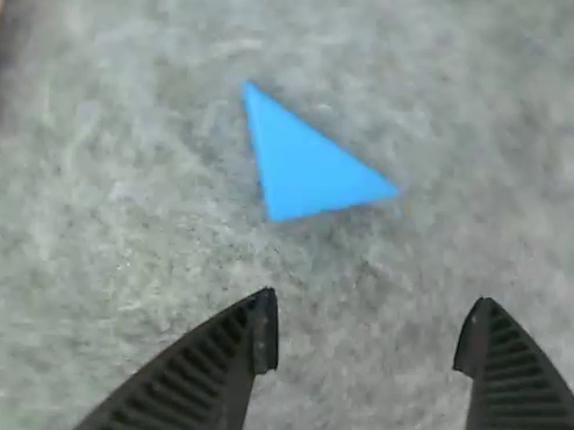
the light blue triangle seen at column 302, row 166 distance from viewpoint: 12.9 cm
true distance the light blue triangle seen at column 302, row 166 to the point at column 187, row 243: 3.7 cm
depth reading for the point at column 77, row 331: 13.9 cm
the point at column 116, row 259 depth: 13.6 cm
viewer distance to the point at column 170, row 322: 14.3 cm
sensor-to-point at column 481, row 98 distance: 14.2 cm
